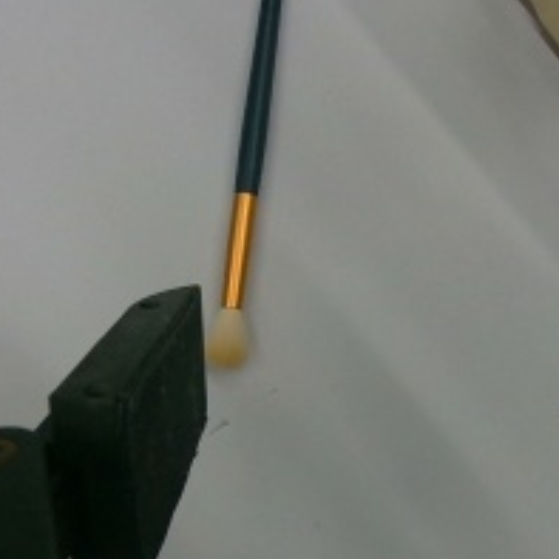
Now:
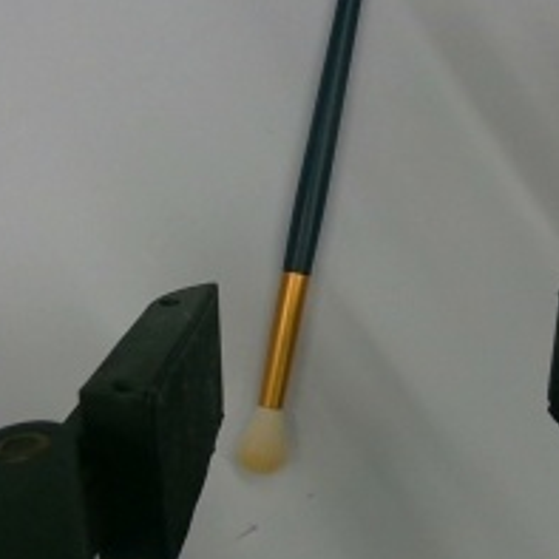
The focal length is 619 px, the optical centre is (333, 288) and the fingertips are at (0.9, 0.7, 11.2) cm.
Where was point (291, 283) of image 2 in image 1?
[243, 203]
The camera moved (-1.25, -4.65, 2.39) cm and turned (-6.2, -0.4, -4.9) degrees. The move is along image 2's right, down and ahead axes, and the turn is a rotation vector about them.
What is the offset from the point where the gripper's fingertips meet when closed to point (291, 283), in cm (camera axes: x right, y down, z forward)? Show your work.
Match in image 1: (243, 203)
Lens distortion: small
Without the rotation = (243, 203) rotated by (6.2, 0.4, 4.9) degrees = (256, 126)
Parallax in y = 126 - 283 = -157 px
Pixels from centre = 126 - 288 = -162 px
Depth = (focal length × move down - pixels from centre × move ahead) / parallax = (619 × (-4.65) - (-162) × 2.39) / (-157) = (-2878.35 - (-387.18)) / (-157) = -2491.17 / (-157) = 15.9 cm
Right of the camera = (x - centre x) × depth / focal length = (291 - 333) × 15.9 / 619 = -1.1 cm
Down from the camera = (y - centre y) × depth / focal length = (283 - 288) × 15.9 / 619 = -0.1 cm
From the fingertips = (right, down, depth) - fingertips = (-1.1, -0.1, 15.9) - (0.9, 0.7, 11.2) = (-2.0, -0.8, 4.7) cm
Would closing now pinch that exact spot? no
